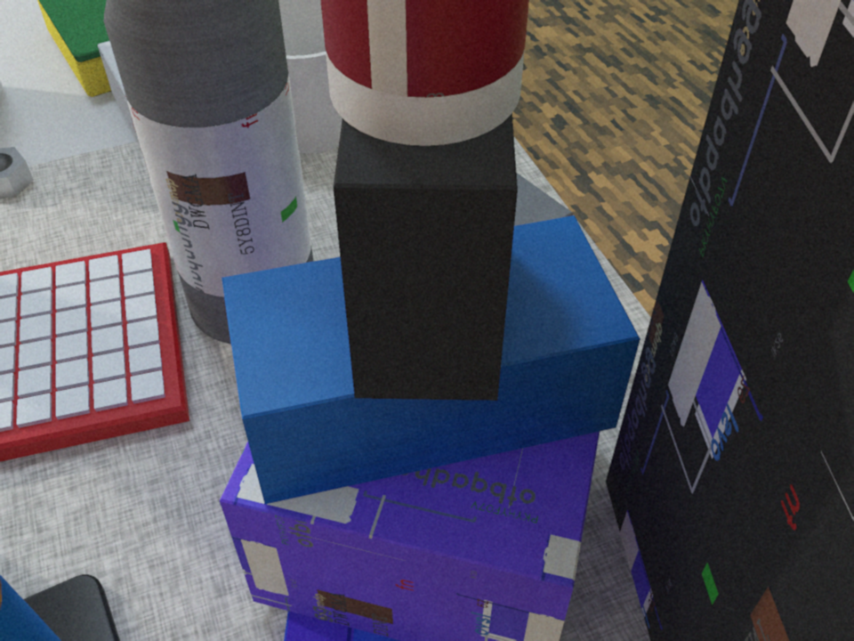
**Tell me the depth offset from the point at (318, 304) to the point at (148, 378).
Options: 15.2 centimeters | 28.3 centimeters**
15.2 centimeters

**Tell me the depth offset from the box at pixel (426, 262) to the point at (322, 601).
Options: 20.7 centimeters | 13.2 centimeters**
13.2 centimeters

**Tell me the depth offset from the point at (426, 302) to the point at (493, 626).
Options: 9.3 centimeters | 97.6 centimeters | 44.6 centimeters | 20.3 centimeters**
9.3 centimeters

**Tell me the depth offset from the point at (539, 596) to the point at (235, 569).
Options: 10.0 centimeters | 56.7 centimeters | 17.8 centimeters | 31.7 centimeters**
10.0 centimeters

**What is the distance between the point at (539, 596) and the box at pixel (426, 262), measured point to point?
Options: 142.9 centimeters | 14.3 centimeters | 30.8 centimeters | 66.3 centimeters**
14.3 centimeters

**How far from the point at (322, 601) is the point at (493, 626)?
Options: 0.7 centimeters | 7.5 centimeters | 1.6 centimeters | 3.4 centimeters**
7.5 centimeters

